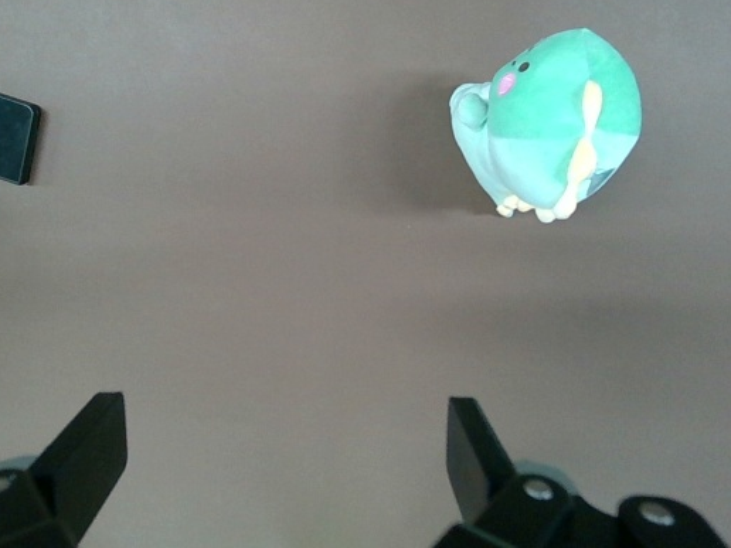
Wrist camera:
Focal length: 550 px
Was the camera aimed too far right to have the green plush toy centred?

no

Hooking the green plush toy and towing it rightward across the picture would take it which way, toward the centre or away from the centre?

away from the centre

